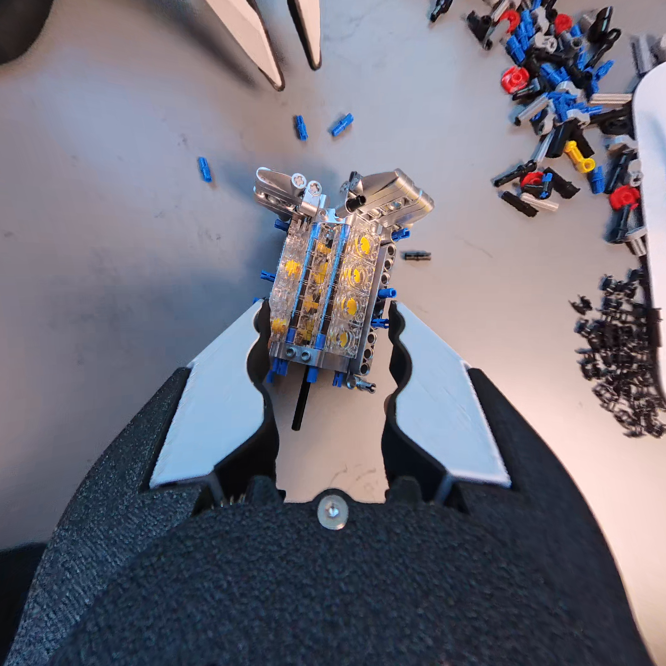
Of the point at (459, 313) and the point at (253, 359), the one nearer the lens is the point at (253, 359).
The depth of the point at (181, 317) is 18 centimeters.
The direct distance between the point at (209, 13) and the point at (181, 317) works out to 21 centimeters.
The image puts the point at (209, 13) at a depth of 19 centimeters.
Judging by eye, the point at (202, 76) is 19 centimeters from the camera.
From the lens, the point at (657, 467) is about 17 centimeters away.
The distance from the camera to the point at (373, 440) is 18 centimeters.
